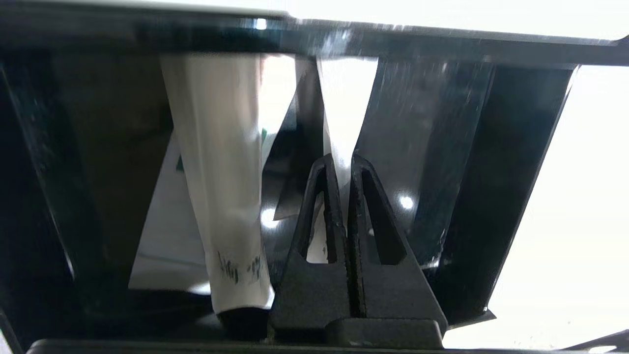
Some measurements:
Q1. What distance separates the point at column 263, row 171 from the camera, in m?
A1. ~0.142 m

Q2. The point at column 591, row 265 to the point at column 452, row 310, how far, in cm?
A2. ~18.9 cm

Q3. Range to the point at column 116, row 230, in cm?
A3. ~14.3 cm

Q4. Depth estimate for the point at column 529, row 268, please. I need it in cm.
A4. ~25.2 cm

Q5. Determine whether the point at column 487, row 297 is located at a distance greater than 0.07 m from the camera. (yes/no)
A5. yes

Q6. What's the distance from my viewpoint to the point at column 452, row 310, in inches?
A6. ~7.0 in

